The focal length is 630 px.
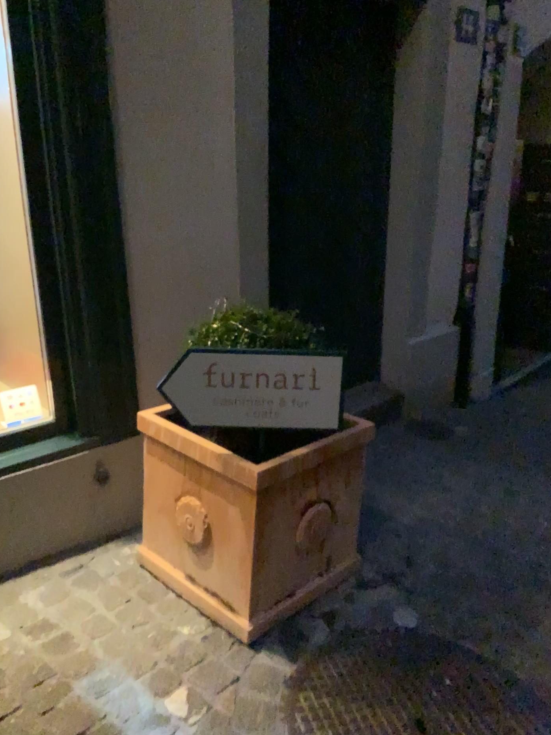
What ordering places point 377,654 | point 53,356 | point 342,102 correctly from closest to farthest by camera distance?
point 377,654, point 53,356, point 342,102

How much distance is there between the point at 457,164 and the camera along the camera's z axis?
3552mm

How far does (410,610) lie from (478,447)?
1.55 m

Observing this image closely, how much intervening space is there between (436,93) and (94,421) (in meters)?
2.42

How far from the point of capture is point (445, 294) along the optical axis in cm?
365

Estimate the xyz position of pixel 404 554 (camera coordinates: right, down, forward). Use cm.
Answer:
(47, 69, 232)

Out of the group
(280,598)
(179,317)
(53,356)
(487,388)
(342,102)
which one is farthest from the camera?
(487,388)

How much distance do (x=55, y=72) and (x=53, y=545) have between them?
1.56m

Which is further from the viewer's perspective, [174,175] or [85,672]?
[174,175]

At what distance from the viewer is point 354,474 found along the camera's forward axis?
203 centimetres

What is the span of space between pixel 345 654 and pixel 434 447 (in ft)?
5.60

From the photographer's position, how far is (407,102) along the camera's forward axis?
3.31 metres

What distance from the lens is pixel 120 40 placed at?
2.04 meters

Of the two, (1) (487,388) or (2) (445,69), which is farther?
(1) (487,388)

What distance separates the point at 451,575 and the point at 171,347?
1.32 m

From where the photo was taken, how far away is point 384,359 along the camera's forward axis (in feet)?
12.2

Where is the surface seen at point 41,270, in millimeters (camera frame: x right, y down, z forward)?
(-778, -322, 2093)

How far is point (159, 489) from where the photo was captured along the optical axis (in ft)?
6.81

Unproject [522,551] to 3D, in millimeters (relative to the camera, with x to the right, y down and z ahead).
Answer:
(936, 695, 2400)

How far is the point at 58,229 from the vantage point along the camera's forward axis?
6.74 feet

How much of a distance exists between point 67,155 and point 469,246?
8.58 ft

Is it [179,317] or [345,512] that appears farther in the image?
[179,317]

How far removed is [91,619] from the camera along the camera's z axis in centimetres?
188
